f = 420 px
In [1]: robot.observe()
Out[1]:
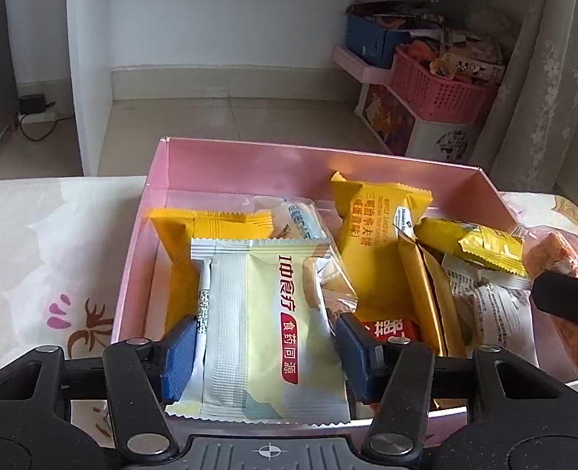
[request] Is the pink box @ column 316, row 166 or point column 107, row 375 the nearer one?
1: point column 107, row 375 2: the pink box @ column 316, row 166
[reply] 1
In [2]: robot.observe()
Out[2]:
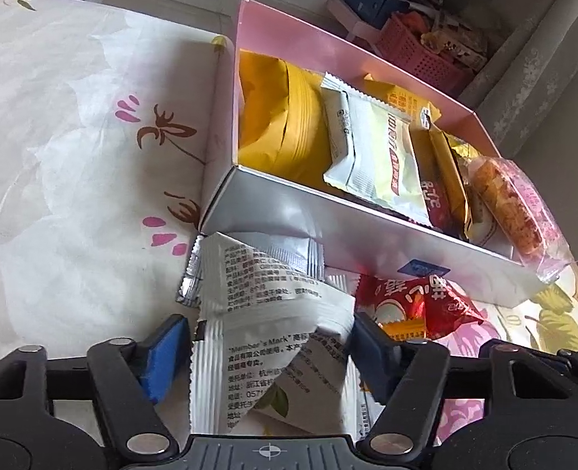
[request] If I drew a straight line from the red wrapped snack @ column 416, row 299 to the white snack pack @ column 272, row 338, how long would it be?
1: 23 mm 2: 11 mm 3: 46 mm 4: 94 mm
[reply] 4
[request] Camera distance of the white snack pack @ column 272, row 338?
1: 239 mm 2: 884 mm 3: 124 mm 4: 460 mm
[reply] 3
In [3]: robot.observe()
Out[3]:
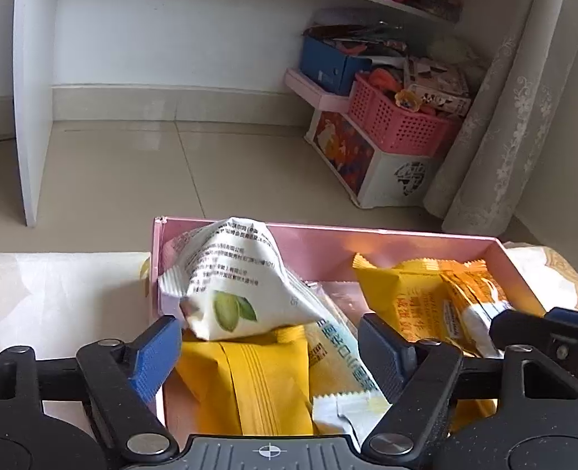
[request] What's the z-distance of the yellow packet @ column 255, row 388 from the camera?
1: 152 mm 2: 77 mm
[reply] 1
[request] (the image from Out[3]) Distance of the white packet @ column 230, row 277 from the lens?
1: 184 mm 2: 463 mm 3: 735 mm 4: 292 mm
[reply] 1
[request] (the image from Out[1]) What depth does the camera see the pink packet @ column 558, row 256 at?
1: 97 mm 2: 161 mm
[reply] 2
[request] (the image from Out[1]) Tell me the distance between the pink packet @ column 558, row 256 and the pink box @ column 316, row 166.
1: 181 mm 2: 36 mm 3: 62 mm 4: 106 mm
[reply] 1
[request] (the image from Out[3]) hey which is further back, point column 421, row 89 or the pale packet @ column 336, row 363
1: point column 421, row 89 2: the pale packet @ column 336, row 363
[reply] 1
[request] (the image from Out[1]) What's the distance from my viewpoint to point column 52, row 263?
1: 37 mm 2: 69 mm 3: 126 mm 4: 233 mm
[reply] 4
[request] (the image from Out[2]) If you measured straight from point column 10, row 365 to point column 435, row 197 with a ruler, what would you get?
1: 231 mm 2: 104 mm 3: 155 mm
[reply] 1
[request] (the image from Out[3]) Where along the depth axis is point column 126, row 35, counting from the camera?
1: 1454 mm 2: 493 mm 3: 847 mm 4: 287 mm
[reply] 3
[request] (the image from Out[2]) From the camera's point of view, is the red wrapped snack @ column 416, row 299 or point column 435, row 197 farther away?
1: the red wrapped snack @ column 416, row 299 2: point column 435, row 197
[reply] 2
